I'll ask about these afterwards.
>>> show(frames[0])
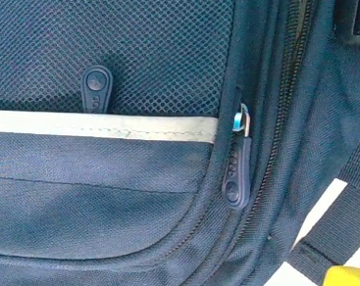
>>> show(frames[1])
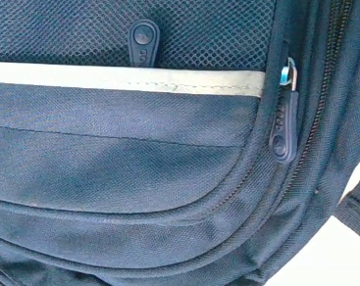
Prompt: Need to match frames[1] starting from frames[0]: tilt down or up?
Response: Down

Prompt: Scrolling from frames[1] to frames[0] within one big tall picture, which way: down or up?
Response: Up

